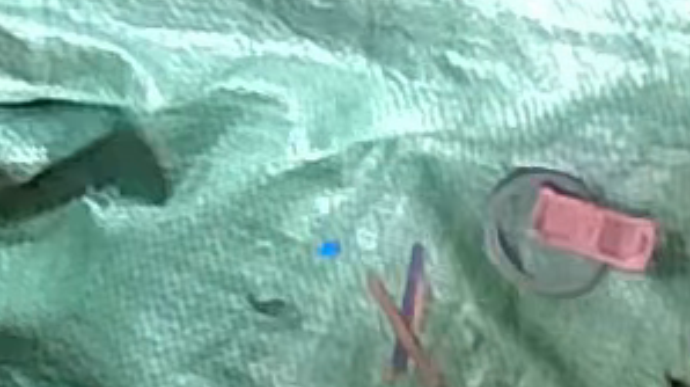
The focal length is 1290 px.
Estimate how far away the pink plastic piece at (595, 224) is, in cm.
59.2
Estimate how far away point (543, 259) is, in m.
0.592
